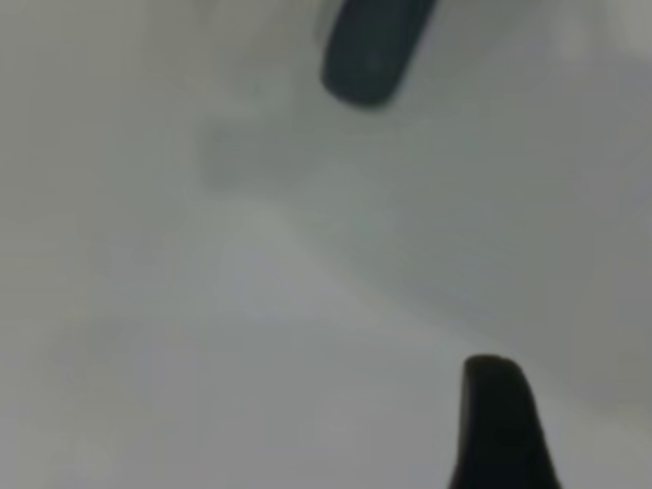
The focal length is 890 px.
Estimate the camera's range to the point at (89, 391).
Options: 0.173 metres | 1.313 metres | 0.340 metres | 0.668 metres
0.340 metres

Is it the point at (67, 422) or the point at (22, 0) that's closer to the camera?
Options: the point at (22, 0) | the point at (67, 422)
the point at (22, 0)

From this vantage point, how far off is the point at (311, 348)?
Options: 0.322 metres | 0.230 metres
0.322 metres

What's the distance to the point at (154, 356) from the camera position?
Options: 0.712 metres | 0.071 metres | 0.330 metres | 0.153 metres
0.330 metres

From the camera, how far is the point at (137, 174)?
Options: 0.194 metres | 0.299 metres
0.299 metres

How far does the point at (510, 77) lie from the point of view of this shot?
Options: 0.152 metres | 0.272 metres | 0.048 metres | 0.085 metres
0.272 metres

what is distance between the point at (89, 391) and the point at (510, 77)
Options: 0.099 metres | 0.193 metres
0.193 metres

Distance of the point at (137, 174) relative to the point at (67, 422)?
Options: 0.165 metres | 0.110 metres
0.110 metres

